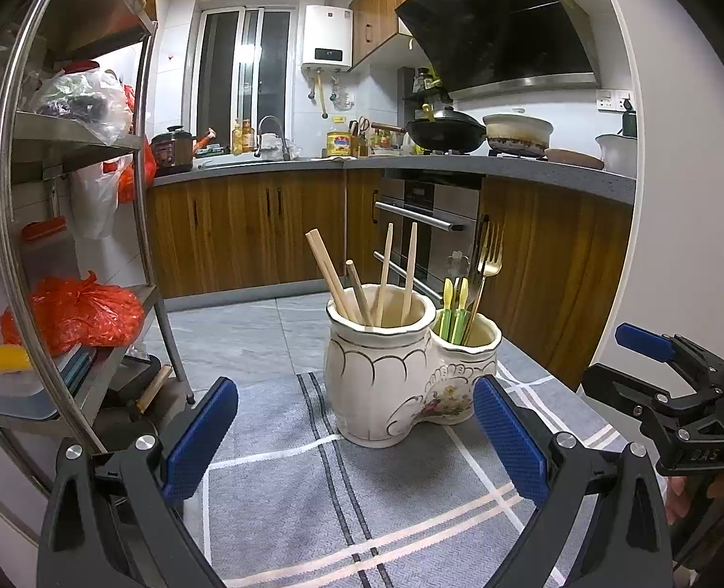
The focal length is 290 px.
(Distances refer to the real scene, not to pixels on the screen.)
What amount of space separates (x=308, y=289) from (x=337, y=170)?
0.716 metres

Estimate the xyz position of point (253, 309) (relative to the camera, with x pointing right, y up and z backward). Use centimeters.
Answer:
(-60.5, -8.7, -157.3)

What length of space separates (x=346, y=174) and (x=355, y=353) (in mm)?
1507

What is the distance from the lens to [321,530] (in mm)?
166

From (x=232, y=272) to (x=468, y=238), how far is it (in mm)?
1290

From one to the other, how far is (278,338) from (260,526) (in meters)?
1.206

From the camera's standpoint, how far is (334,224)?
1.649 metres

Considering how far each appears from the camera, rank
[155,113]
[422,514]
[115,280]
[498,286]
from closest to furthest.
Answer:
[422,514] < [498,286] < [115,280] < [155,113]

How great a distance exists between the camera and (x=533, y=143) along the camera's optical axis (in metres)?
0.703

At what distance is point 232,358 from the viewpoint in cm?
116.7

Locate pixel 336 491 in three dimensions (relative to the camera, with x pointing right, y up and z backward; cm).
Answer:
(-2.0, -16.2, -20.2)

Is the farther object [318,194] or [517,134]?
[318,194]

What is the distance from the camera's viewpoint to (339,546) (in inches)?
6.08

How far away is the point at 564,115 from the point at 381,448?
49.85 inches

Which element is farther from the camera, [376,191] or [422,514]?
[376,191]

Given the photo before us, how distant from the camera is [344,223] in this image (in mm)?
1669

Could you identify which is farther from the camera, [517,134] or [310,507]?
[517,134]

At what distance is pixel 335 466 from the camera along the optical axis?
0.742 ft

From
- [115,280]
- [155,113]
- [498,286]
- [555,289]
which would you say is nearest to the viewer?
[555,289]

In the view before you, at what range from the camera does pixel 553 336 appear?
499 millimetres

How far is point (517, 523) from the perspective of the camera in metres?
0.159

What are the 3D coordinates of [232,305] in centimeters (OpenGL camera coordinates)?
(-75.4, -6.8, -160.1)

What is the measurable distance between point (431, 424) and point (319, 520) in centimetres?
15.0
